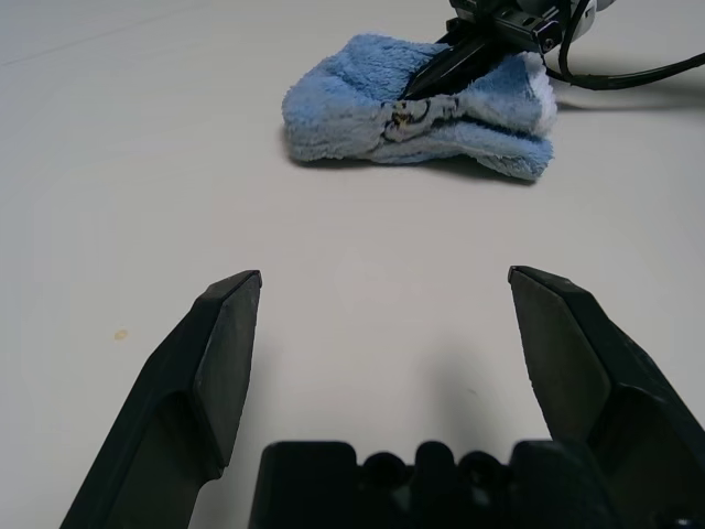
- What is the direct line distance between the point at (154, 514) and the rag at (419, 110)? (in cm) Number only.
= 23.8
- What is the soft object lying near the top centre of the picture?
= It is a folded, fluffy cloth or towel.
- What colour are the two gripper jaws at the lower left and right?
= Black
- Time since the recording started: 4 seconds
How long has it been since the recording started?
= 4 seconds
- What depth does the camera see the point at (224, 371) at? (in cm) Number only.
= 9.3
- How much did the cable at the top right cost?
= I can't tell the cable's price from the photo.
